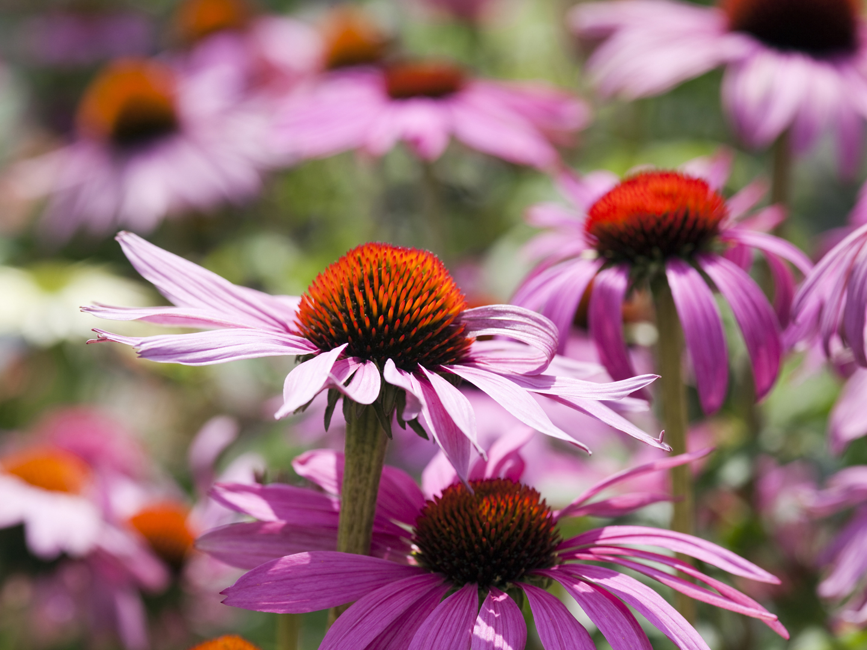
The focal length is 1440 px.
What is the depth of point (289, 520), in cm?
28.5
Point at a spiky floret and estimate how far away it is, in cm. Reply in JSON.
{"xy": [386, 307], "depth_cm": 28.0}
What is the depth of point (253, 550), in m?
0.28
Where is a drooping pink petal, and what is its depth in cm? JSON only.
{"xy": [211, 345], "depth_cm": 25.6}
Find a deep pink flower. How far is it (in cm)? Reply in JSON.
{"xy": [372, 340], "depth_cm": 27.7}
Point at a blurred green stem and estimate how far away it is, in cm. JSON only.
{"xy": [674, 419], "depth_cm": 32.0}
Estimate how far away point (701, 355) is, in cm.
30.3
